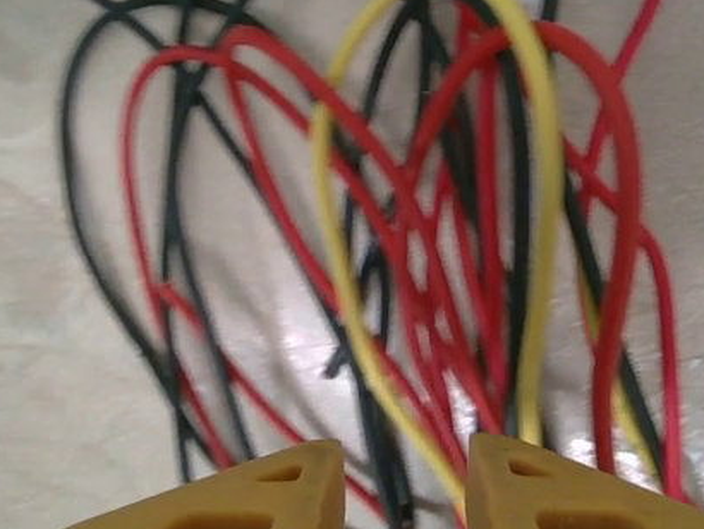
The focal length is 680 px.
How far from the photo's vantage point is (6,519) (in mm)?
232

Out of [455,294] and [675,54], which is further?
[455,294]

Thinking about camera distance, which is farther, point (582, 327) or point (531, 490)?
point (582, 327)

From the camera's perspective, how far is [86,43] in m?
0.174

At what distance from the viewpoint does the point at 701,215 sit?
13.0cm

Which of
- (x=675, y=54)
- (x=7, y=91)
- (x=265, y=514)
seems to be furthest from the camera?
(x=7, y=91)

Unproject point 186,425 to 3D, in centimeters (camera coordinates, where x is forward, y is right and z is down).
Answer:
(19.1, -4.5, 4.4)

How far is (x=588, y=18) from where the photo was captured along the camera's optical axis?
5.10 inches

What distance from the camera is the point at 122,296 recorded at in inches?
7.56

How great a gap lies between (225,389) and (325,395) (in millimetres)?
27

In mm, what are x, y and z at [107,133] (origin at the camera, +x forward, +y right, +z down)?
(181, -64, -35)

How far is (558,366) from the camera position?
0.489 feet

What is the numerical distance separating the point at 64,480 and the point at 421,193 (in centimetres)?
14.8

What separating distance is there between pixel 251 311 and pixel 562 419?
8.1cm

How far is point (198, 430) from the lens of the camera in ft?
0.631

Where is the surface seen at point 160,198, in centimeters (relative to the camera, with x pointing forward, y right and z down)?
(18.0, -5.0, -1.7)

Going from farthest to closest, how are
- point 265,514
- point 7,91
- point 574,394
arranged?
point 7,91 → point 574,394 → point 265,514

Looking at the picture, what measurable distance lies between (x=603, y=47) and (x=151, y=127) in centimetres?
11.1

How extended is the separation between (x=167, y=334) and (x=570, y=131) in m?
0.115

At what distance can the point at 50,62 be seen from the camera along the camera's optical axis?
0.599 feet

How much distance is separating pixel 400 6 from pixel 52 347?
14.2 cm

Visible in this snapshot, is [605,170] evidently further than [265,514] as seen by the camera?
Yes

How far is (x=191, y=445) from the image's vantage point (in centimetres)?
19.6
